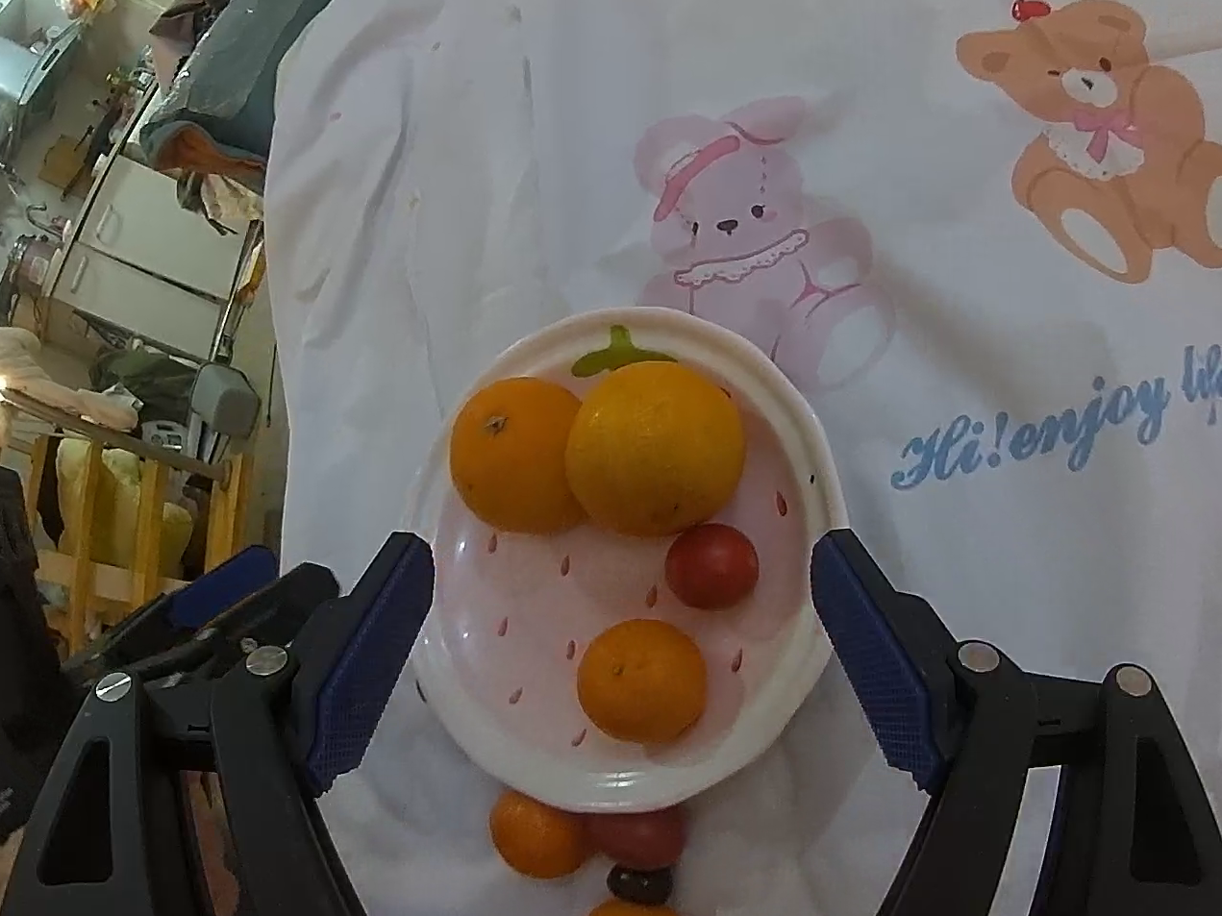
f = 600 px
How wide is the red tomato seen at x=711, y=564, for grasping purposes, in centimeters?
That'd be about 3.2 cm.

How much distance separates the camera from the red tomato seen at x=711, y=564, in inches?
Roughly 7.4 in from the viewpoint.

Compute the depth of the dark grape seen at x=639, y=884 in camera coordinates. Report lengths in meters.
The dark grape seen at x=639, y=884 sits about 0.161 m away.

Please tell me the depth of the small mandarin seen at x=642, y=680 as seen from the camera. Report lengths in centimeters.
Around 17.7 cm.

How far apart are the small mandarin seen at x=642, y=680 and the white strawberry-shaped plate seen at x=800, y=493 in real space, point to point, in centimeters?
Best guess: 8.0 cm.

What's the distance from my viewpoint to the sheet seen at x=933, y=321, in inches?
Depth: 7.0 in.

